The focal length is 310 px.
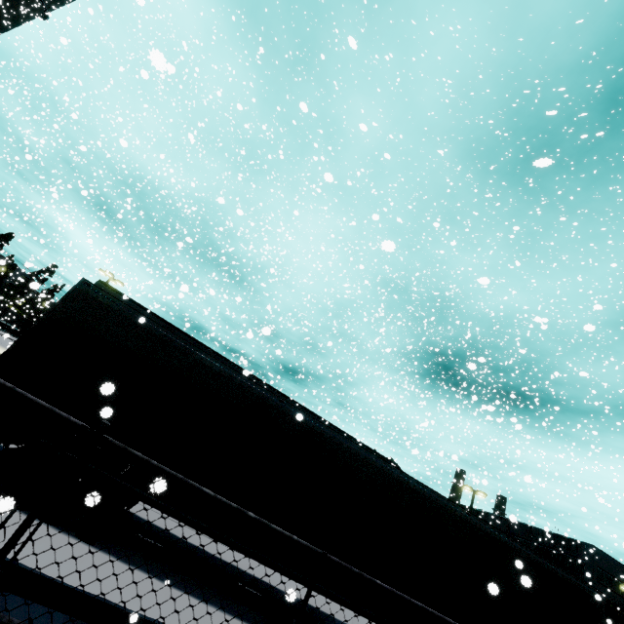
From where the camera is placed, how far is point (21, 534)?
6.48 ft

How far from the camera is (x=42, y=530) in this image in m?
4.88

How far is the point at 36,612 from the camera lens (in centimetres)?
406

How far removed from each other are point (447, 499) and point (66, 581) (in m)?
7.61

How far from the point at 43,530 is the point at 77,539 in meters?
0.55

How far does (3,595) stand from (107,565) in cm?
409

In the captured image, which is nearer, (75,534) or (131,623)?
(131,623)

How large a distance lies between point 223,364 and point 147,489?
265cm

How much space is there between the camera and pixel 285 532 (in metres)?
2.54

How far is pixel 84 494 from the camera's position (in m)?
5.41

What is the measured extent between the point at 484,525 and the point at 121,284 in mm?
32088

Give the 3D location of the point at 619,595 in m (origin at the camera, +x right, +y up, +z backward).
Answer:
(45.11, -41.53, -45.75)

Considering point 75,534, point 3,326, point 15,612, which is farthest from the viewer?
point 3,326

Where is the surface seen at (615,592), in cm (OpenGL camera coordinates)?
(4441, -4099, -4562)

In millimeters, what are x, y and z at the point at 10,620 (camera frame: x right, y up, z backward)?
(-1793, -1833, -1854)

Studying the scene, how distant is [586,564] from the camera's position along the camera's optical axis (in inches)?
1804

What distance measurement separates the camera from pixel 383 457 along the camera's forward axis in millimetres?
28781

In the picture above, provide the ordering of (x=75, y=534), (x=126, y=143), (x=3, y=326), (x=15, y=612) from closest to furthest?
(x=15, y=612), (x=75, y=534), (x=126, y=143), (x=3, y=326)

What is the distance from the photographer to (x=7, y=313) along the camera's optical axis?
5994cm

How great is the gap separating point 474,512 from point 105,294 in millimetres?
81264

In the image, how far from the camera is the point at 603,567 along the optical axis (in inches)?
1815

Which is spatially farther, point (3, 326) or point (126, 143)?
point (3, 326)
